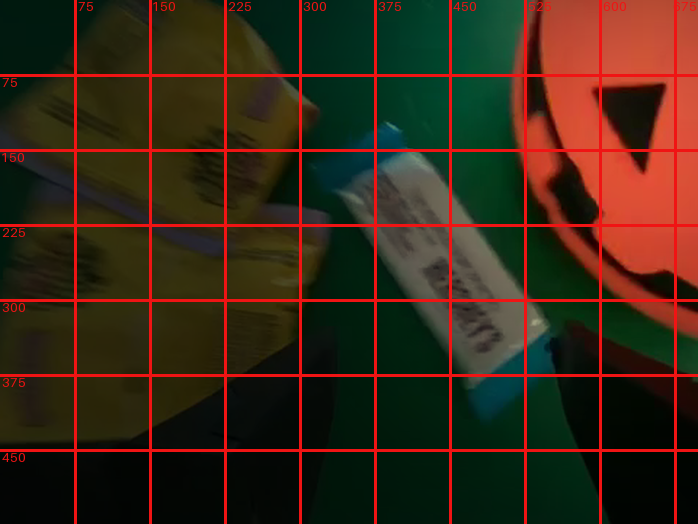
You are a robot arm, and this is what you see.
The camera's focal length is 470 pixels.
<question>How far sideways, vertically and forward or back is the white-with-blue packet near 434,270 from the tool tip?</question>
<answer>0.1 inches left, 0.1 inches up, 1.5 inches forward</answer>
